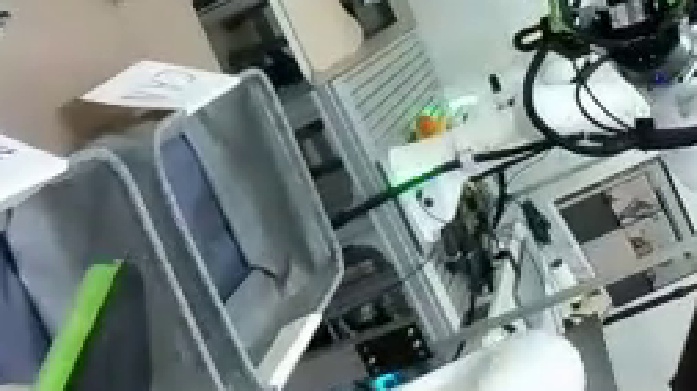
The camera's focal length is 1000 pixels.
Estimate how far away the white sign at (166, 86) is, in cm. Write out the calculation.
Real size ≈ 10.5 cm
Endpoints: (104, 82), (227, 90)
Size in the image = √((227 - 104)² + (90 - 82)²) = 123 px
Distance from the camera = focal length · real size / size in the image = 1000 · 10.5 / 123 = 85.4 cm
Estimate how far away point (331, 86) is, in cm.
199.6
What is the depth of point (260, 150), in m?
0.97
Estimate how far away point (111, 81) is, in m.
0.83
